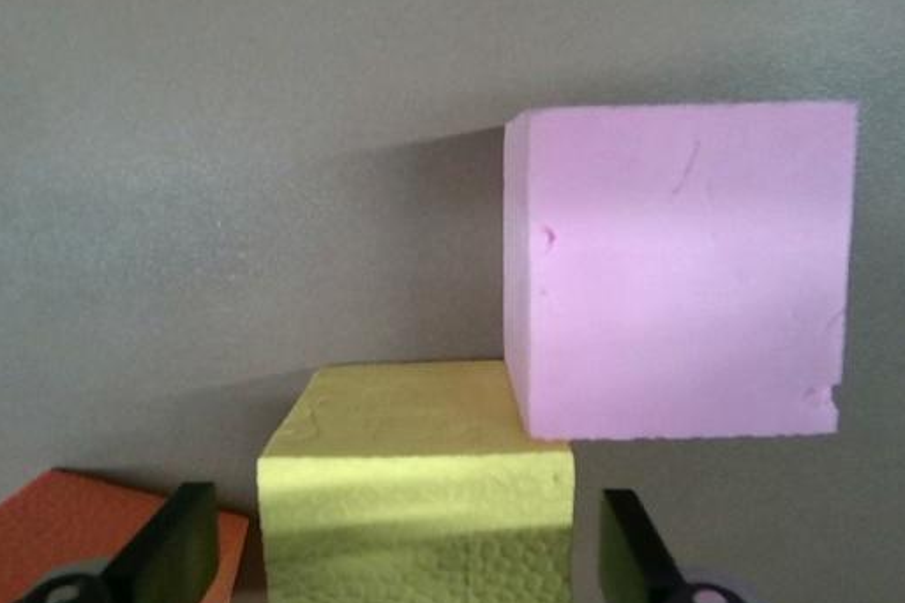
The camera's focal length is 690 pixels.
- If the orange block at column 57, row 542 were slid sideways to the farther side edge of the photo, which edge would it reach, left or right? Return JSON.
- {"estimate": "right"}
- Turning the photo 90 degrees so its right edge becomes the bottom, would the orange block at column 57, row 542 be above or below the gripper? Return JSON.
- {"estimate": "above"}
